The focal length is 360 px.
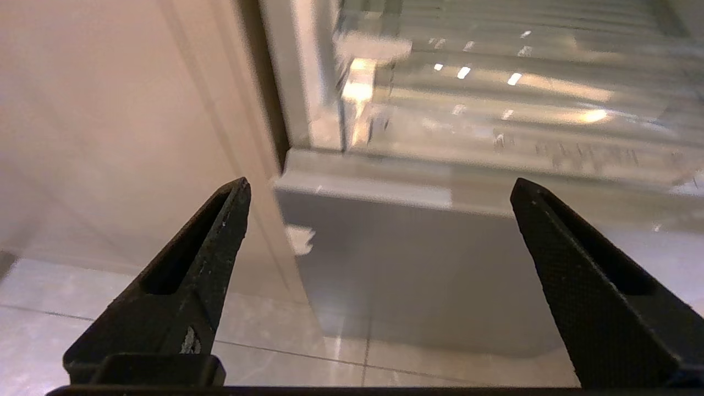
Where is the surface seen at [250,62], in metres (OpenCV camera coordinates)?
(-0.115, -0.152, 0.392)

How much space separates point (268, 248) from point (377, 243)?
35.9 centimetres

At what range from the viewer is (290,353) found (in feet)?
3.324

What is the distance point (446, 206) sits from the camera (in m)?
0.406

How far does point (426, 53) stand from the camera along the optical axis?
36.7 centimetres

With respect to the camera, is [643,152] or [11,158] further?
[11,158]

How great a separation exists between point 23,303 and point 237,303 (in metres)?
0.697

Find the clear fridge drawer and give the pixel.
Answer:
(495, 110)

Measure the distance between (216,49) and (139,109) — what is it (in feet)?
0.553

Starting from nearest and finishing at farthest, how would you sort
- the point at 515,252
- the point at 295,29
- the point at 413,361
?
1. the point at 295,29
2. the point at 515,252
3. the point at 413,361

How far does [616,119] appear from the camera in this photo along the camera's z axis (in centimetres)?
38.3

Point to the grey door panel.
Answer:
[418, 264]

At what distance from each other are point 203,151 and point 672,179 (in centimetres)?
60.9

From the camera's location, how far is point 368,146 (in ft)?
1.432

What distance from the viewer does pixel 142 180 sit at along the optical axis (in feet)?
2.015

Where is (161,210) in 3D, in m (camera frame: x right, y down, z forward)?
(-0.384, 0.023, 0.703)

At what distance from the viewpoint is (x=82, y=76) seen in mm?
431

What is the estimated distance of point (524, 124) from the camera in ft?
1.296

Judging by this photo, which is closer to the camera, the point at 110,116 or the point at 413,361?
the point at 110,116
